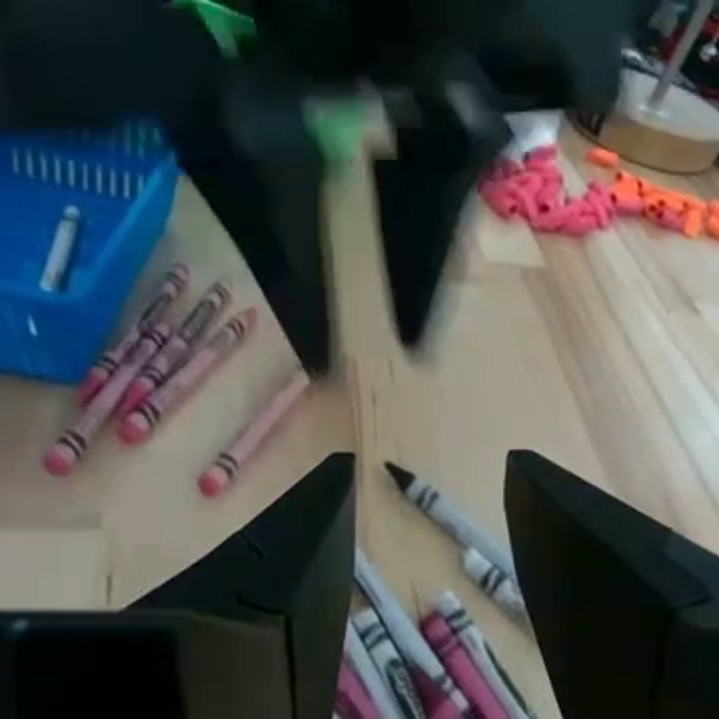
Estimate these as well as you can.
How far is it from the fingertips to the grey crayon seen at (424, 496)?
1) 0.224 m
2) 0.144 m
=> 2
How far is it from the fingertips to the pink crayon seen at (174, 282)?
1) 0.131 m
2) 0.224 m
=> 2
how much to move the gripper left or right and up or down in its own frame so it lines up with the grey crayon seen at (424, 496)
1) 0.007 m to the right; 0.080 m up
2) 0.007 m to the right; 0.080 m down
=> 2
